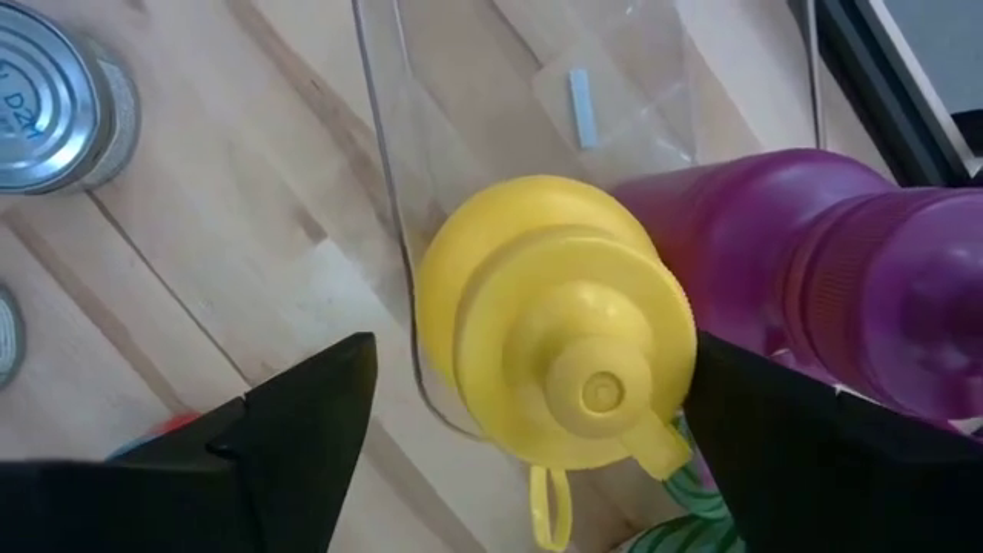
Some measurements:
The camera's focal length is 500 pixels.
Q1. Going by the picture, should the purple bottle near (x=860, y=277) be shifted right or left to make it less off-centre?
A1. left

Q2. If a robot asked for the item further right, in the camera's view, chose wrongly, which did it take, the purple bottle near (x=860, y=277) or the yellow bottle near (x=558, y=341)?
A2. the yellow bottle

